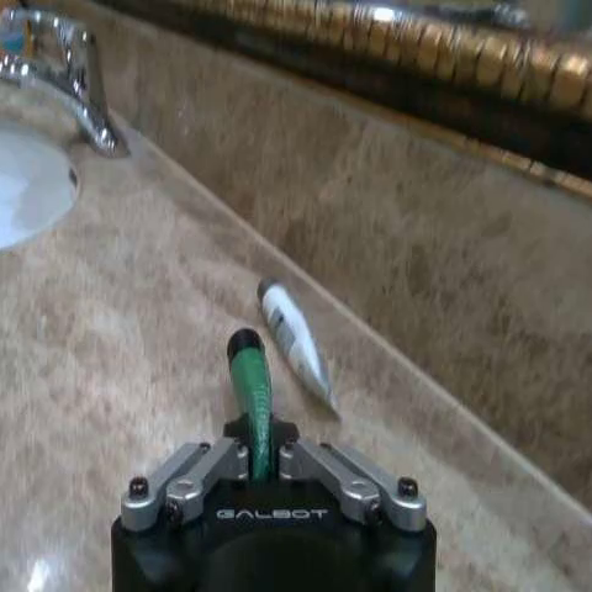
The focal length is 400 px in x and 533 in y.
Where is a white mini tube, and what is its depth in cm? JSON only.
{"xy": [295, 347], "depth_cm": 28.9}
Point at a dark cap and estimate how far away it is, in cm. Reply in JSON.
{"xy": [243, 343], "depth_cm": 25.3}
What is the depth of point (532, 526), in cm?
22.9
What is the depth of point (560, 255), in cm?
22.6
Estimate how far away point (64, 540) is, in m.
0.20
